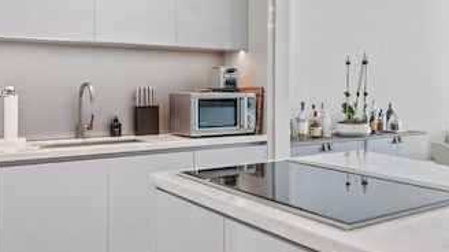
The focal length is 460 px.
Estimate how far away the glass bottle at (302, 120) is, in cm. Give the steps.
Edges: (300, 101), (303, 138)
Physical size ~ 30.2 cm
Size in the image = sqrt((303 - 300)**2 + (138 - 101)**2) = 37 px
Depth = focal length * physical size / size in the image = 460 * 30.2 / 37 = 375.5 cm
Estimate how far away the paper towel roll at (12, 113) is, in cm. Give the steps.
Edges: (11, 86), (11, 141)
Physical size ~ 29.1 cm
Size in the image = 141 - 86 = 55 px
Depth = focal length * physical size / size in the image = 460 * 29.1 / 55 = 243.4 cm
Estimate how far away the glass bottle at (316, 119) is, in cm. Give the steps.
Edges: (314, 103), (315, 138)
Physical size ~ 29.2 cm
Size in the image = sqrt((315 - 314)**2 + (138 - 103)**2) = 35 px
Depth = focal length * physical size / size in the image = 460 * 29.2 / 35 = 383.8 cm
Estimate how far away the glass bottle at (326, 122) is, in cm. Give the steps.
Edges: (324, 102), (323, 137)
Physical size ~ 30.7 cm
Size in the image = sqrt((324 - 323)**2 + (137 - 102)**2) = 35 px
Depth = focal length * physical size / size in the image = 460 * 30.7 / 35 = 403.5 cm
